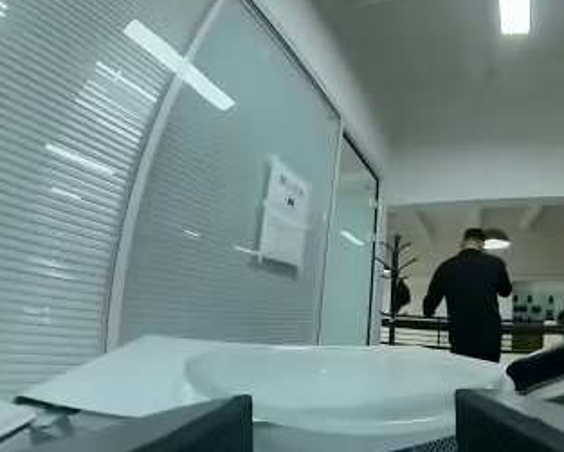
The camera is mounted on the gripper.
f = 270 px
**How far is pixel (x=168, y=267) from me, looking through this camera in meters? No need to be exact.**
0.8 meters.

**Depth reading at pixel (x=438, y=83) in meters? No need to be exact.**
2.4 meters.

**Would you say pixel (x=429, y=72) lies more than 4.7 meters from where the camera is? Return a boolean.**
False

